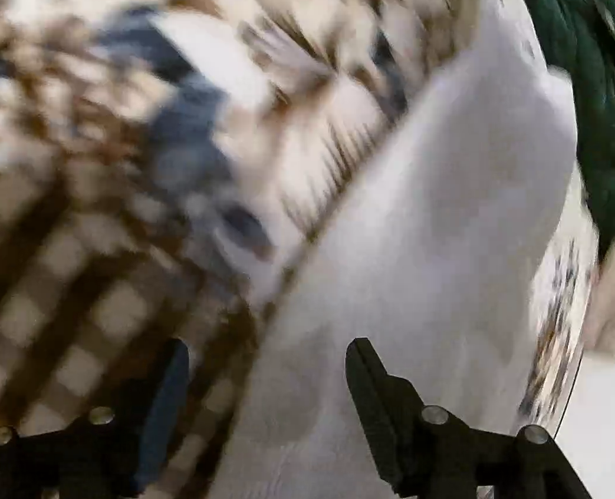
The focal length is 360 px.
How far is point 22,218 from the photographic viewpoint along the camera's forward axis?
9.3 centimetres

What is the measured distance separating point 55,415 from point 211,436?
0.068 metres

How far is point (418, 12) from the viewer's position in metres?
0.233

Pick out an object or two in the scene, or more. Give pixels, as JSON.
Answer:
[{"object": "white garment", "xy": [432, 227]}]

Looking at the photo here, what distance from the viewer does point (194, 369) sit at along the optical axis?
5.31 inches

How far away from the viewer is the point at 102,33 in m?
0.105

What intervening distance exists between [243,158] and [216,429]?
0.119 meters

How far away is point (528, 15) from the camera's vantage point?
44.6 cm

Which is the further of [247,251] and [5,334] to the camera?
[247,251]

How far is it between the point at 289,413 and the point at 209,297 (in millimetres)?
70

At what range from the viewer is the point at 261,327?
0.507 feet

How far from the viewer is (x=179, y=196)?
0.130 m

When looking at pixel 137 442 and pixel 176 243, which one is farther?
pixel 176 243

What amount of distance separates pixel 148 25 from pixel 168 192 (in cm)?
7.3

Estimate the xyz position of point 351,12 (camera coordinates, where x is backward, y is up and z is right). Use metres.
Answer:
(-0.187, 0.145, 0.032)

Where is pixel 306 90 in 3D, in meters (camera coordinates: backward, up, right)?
(-0.167, 0.079, 0.001)

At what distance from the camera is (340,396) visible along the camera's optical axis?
0.172m

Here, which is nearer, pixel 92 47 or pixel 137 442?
pixel 137 442
